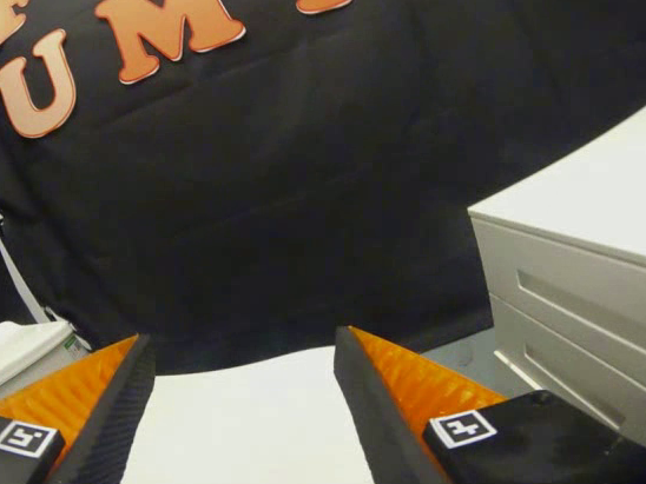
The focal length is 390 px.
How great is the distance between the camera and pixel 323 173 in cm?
92.8

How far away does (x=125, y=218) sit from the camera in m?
0.936

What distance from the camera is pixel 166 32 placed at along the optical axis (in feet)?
2.574

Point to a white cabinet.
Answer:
(610,300)

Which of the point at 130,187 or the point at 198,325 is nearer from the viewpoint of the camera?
the point at 130,187

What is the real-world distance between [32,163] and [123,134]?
344 mm

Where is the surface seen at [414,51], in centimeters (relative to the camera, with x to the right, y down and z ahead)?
(25.7, -53.4, 85.1)

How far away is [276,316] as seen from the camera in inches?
42.59

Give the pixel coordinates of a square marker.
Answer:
(462, 429)

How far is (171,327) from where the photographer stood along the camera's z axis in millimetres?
1079

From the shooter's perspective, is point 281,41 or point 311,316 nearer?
point 281,41

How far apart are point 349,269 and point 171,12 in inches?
36.01

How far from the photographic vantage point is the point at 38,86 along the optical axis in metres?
0.805

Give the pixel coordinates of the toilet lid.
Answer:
(244, 443)

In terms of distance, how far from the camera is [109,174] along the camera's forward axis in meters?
0.889

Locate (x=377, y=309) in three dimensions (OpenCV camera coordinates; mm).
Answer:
(162, 223, 1097)

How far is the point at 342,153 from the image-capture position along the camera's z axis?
909 mm

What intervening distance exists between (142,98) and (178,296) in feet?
2.094

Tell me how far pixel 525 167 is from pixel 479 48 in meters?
0.400

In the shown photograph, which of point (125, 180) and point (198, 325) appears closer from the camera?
point (125, 180)

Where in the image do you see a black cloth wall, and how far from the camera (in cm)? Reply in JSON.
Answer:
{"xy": [244, 197], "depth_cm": 93.2}
